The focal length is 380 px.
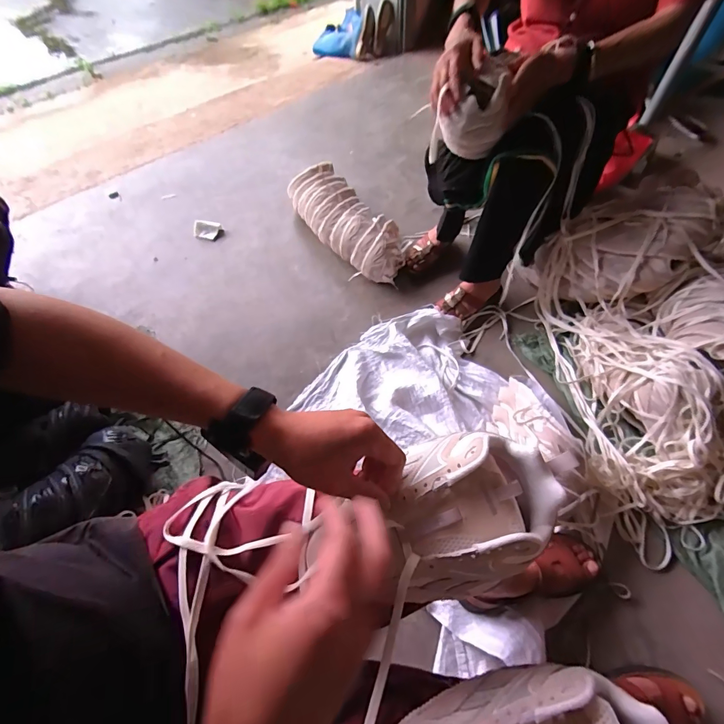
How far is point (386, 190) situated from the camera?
1424 mm

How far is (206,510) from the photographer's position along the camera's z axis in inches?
16.07

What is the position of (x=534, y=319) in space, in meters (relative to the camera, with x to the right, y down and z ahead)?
(0.491, -0.121, 1.093)

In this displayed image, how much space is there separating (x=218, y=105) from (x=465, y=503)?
1.955 metres

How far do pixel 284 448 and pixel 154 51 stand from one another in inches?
97.32

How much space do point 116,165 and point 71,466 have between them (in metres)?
1.279

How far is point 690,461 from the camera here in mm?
762

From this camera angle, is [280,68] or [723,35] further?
[280,68]

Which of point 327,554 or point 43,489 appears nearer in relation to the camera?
point 327,554

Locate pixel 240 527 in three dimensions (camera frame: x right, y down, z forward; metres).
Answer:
(-0.122, 0.167, 0.387)

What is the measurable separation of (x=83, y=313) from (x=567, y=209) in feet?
3.180

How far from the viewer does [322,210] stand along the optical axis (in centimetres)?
119.9

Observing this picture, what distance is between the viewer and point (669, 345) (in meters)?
0.798

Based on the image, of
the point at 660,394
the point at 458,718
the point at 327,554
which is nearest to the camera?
the point at 327,554

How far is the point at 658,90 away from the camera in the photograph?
50.45 inches

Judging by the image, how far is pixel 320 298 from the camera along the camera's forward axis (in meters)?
1.189

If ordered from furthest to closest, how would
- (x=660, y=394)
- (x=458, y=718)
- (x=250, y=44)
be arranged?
1. (x=250, y=44)
2. (x=660, y=394)
3. (x=458, y=718)

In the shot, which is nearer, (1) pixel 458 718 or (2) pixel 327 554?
(2) pixel 327 554

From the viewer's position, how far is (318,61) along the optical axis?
6.286 feet

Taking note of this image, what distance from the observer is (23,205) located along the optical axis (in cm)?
135.1

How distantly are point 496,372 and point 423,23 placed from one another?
1901 mm

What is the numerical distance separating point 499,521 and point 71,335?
384mm

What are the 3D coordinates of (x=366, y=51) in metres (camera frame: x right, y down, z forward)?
(0.023, -1.571, 1.938)
